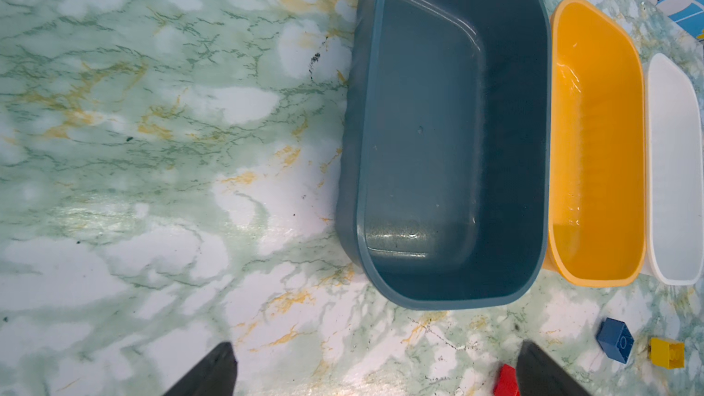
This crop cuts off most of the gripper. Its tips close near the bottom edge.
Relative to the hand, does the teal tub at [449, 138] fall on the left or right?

Right!

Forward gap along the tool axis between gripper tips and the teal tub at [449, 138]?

206 millimeters ahead.

